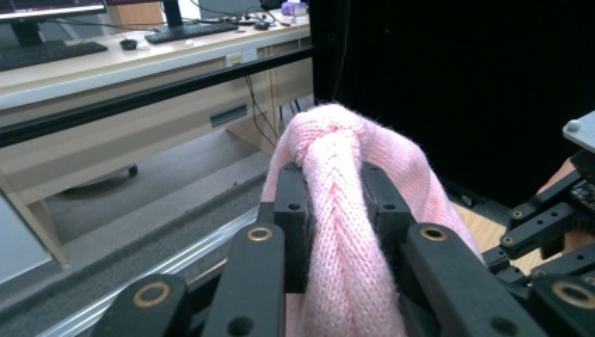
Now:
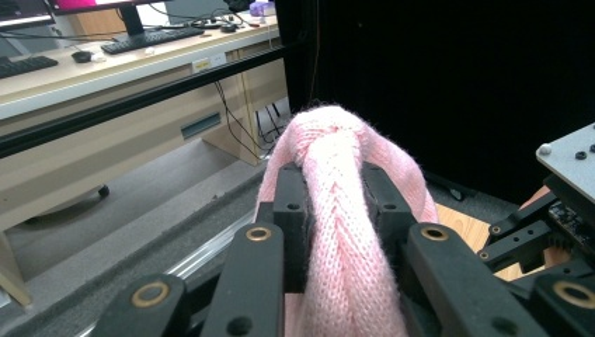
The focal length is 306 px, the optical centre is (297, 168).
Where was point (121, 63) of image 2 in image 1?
[163, 53]
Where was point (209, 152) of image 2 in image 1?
[232, 142]
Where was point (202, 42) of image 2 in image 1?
[237, 38]
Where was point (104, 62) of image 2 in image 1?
[148, 51]
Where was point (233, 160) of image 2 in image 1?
[254, 151]
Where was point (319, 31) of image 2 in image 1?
[347, 34]
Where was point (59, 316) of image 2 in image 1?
[91, 277]
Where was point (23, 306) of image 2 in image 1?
[61, 265]
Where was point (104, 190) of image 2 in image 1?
[133, 169]
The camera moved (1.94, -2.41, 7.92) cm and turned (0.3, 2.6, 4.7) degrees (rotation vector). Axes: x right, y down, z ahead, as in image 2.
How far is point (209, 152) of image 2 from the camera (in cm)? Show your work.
In image 1: (232, 142)
Lens distortion: small
Corrected for the turn = (232, 142) rotated by (-0.3, -2.6, -4.7) degrees = (216, 149)
Shift in x = 216 - 209 = 7 px, too small to triangulate
Estimated depth ≈ 193.2 cm
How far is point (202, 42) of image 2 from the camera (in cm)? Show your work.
In image 1: (237, 38)
Lens distortion: small
Corrected for the turn = (237, 38) rotated by (-0.3, -2.6, -4.7) degrees = (212, 44)
Shift in x = 212 - 202 = 10 px
Pixels from centre = 212 - 297 = -85 px
Depth = (focal length × move right - pixels from centre × move ahead) / shift = (306 × 1.94 - (-85) × 7.92) / 10 = (593.64 - (-673.2)) / 10 = 1266.84 / 10 = 126.7 cm
